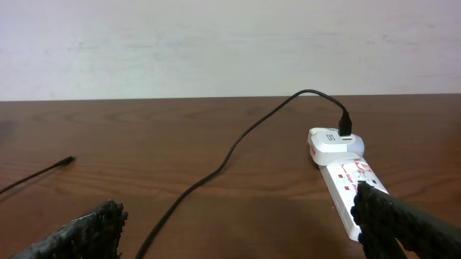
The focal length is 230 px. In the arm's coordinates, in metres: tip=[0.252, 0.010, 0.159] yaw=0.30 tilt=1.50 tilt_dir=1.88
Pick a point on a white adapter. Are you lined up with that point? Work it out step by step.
White adapter: at (336, 151)
Spot straight below the gripper: below the picture
Gap right in the picture ~ 0.141 m
Gap up in the picture ~ 0.195 m
Picture right, in the arm's axes = (cos(yaw), sin(yaw)) = (cos(0.30), sin(0.30)) = (0.955, 0.296)
Picture up, in the arm's axes = (-sin(yaw), cos(yaw)) = (-0.296, 0.955)
Move = gap right * picture right + gap up * picture up = 0.141 * (0.955, 0.296) + 0.195 * (-0.296, 0.955) = (0.077, 0.228) m
Target = tip + move = (0.252, 0.010) + (0.077, 0.228) = (0.329, 0.238) m
Length of the move = sqrt(0.077**2 + 0.228**2) = 0.241 m
Lined up (within 0.02 m)? 0.241 >= 0.02, so no
